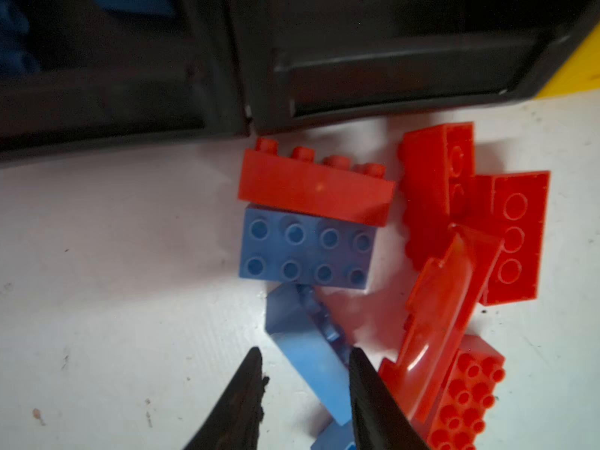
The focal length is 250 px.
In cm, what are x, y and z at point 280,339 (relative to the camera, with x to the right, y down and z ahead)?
(-0.8, 4.7, 11.2)

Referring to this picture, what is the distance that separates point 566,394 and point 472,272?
172 millimetres

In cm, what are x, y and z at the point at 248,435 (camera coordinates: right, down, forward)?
(-1.6, 5.9, 7.7)

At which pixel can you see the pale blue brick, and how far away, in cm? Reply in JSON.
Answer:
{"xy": [310, 366], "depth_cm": 11.5}

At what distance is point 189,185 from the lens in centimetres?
12.6

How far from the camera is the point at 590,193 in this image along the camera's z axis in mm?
150

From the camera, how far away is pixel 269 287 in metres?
0.140

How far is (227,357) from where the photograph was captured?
0.477 feet

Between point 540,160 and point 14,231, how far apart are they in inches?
11.01

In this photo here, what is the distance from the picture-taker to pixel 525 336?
0.165m

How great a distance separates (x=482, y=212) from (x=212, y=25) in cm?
12.9

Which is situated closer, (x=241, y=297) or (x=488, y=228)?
(x=488, y=228)

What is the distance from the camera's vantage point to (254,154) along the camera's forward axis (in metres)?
0.099

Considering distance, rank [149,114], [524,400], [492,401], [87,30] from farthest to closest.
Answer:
[524,400] > [492,401] > [87,30] > [149,114]

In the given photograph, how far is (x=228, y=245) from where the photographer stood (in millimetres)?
134

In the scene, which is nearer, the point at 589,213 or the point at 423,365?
the point at 423,365

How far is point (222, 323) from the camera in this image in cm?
14.1

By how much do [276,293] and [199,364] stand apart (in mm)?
62
